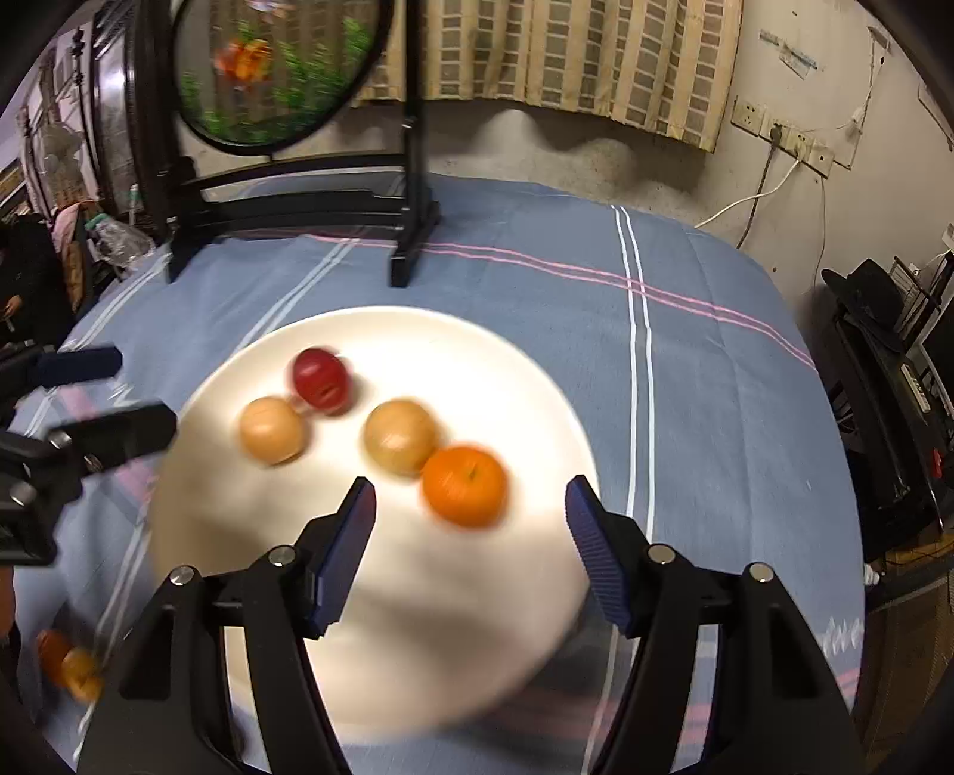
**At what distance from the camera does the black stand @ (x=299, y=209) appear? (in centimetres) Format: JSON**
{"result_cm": 34.7}

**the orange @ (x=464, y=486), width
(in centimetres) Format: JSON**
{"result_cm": 4.2}

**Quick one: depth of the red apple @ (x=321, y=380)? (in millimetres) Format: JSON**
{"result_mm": 199}

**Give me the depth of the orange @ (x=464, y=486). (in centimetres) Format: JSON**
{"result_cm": 16.3}

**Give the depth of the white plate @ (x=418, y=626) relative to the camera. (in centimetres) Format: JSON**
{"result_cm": 14.9}

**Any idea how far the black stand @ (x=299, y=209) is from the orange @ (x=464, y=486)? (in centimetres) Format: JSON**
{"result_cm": 36.4}

